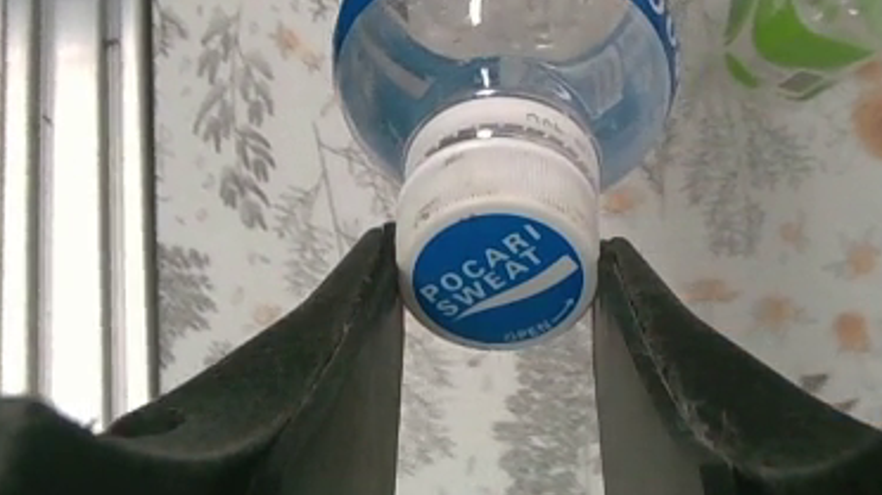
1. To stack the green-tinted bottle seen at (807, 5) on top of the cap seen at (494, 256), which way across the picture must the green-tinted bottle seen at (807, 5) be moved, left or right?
Left
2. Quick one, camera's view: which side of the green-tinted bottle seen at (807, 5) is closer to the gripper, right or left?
Left
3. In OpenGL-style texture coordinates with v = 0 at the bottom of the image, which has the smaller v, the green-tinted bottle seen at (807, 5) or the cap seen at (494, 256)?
The cap
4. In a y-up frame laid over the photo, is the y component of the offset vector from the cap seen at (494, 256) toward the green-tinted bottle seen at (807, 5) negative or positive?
Positive
